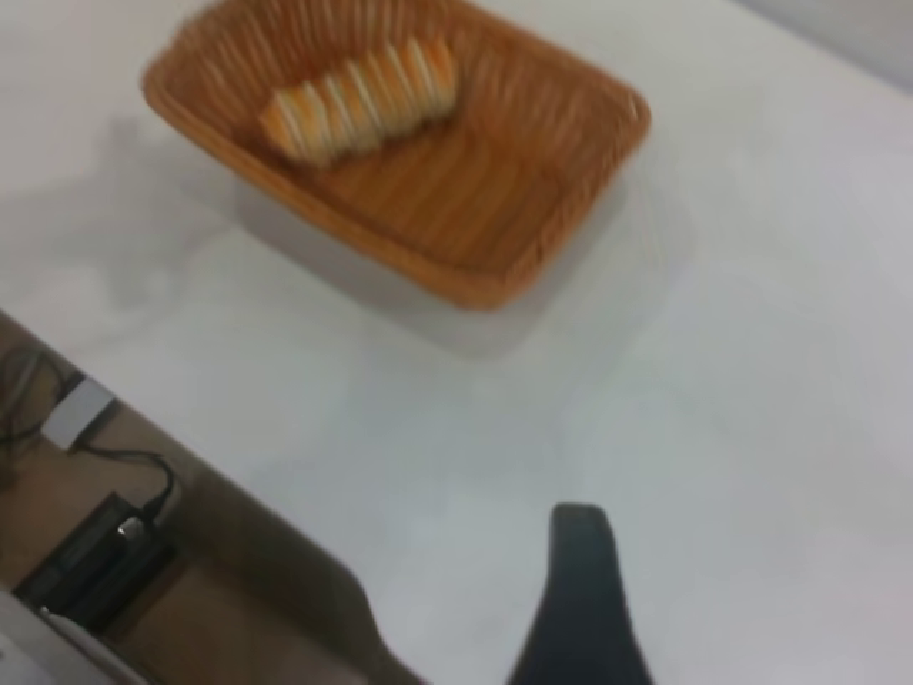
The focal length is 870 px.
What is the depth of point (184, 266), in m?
0.602
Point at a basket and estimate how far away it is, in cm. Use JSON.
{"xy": [467, 203], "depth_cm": 62.1}
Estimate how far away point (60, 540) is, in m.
1.322
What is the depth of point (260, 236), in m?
0.615
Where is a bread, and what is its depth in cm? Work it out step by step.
Location: (381, 96)
Opposite edges: (271, 143), (454, 65)
Size in pixels = sqrt((454 - 271)^2 + (143 - 65)^2) = 199 px
Actual size: about 14.2 cm
Depth = focal length * actual size / size in pixels = 870 * 14.2 / 199 = 62.1 cm
